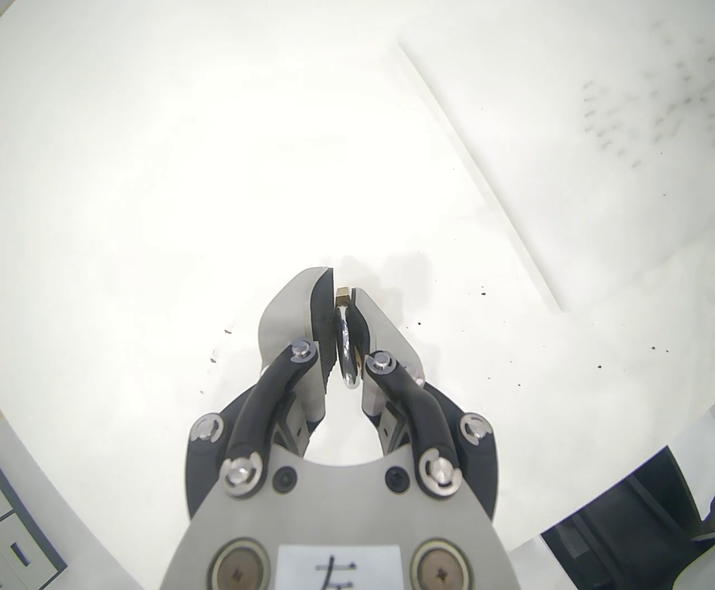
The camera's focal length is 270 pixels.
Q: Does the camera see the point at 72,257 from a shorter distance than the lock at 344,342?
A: no
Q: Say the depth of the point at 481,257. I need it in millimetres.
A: Estimated at 166 millimetres.
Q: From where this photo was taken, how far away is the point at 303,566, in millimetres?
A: Close to 46 millimetres.
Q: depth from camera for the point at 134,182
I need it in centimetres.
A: I'd say 17.7 centimetres.
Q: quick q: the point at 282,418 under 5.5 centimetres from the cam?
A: no
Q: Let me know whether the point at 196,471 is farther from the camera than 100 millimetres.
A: no
